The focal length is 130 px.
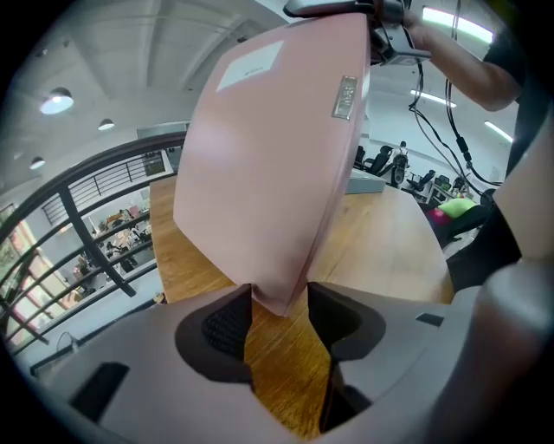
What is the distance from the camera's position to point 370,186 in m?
0.440

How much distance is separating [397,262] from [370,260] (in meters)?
0.056

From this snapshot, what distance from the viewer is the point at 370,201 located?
1.233ft

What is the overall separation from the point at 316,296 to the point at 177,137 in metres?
0.904

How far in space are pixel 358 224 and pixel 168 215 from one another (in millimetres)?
424

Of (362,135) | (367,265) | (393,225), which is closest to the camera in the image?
(367,265)

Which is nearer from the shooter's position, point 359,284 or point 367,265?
point 359,284

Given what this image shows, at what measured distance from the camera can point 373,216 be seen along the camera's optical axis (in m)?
0.291

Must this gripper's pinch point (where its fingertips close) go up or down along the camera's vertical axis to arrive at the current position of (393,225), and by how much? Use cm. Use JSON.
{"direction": "up", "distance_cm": 4.2}

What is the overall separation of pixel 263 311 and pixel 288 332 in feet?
0.105

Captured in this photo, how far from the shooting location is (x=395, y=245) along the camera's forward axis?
19.8 cm

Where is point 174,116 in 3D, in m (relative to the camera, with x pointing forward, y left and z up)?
(3.807, 4.456, 4.460)

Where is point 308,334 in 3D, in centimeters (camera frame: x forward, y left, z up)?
(9.5, -2.8, -10.4)

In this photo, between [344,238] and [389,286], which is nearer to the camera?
[389,286]

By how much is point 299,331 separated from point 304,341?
10 mm

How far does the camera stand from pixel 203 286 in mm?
127

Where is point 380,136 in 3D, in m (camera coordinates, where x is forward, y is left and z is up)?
(3.344, -3.501, 2.884)

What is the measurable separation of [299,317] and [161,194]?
0.514 metres

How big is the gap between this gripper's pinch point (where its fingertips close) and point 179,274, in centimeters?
13.5

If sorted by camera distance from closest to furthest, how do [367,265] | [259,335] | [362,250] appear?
[259,335] < [367,265] < [362,250]

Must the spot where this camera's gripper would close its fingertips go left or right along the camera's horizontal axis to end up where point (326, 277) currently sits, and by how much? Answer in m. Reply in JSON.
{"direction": "right", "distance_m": 0.052}

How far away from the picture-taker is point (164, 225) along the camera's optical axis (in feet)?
0.712

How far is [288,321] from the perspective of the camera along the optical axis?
0.107 meters

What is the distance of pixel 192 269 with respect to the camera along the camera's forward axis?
14.4cm

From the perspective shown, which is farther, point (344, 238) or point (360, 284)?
point (344, 238)

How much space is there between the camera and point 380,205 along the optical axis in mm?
361

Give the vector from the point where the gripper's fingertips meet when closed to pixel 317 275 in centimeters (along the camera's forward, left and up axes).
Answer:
(4.1, -4.0, -1.4)
